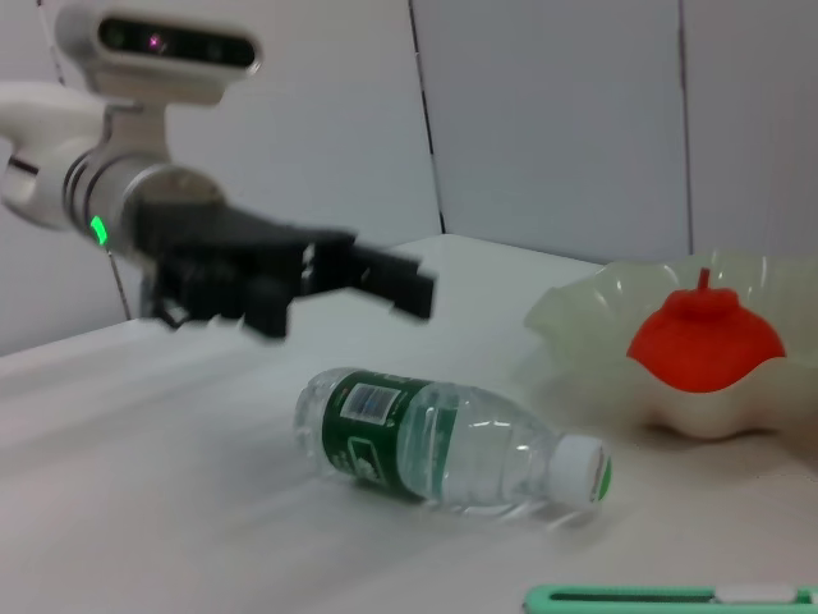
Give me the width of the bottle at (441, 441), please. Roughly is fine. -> The bottle at (441, 441): about 6 centimeters.
